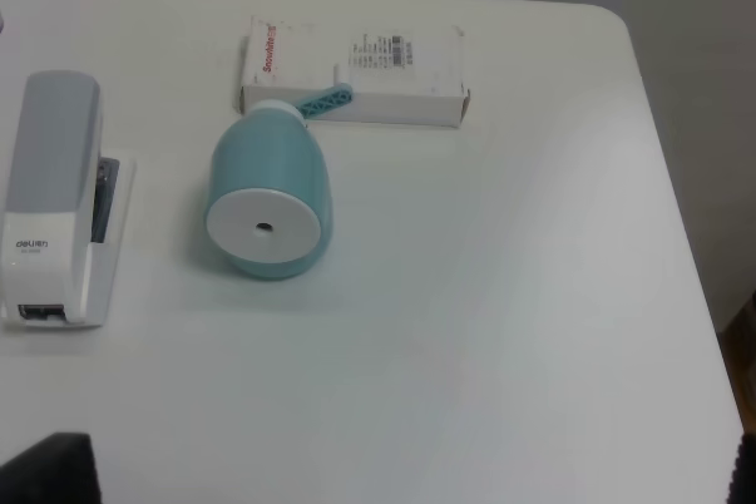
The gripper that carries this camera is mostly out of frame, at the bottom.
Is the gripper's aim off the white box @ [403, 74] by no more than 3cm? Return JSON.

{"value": true}

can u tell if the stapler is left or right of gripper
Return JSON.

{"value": "left"}

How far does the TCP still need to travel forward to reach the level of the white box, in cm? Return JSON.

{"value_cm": 44.5}

